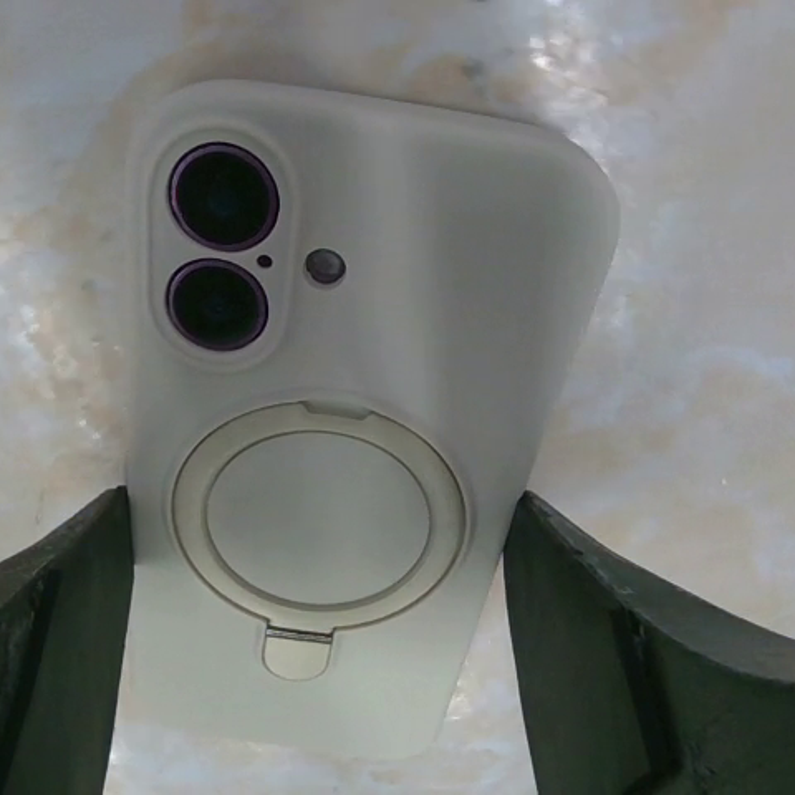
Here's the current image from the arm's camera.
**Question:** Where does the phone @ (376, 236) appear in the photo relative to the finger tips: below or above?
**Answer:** above

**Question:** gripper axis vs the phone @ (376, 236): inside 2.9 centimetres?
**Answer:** nope

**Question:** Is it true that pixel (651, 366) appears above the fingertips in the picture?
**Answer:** yep

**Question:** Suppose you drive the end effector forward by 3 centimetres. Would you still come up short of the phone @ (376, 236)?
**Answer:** nope

